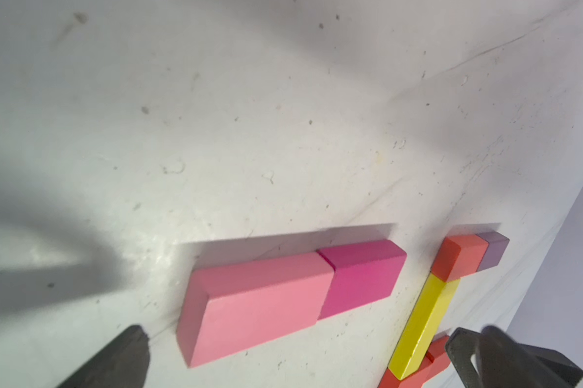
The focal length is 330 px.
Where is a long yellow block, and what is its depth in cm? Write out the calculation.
Pixel: (436, 295)
Opposite edges: (398, 378), (443, 281)
Size in pixels = sqrt((443 - 398)**2 + (378 - 281)**2) = 107 px
True size ~ 8.7 cm
Depth = focal length * true size / size in pixels = 330 * 8.7 / 107 = 26.8 cm
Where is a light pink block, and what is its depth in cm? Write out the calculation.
Pixel: (256, 301)
Opposite edges: (178, 324), (333, 271)
Size in pixels = sqrt((333 - 178)**2 + (324 - 271)**2) = 164 px
True size ~ 6.3 cm
Depth = focal length * true size / size in pixels = 330 * 6.3 / 164 = 12.7 cm
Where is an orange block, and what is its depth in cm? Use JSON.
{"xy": [462, 250], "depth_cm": 24.8}
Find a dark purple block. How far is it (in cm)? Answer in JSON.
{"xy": [495, 240], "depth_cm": 30.3}
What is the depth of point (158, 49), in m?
0.09
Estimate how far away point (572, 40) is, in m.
0.27
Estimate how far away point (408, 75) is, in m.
0.15
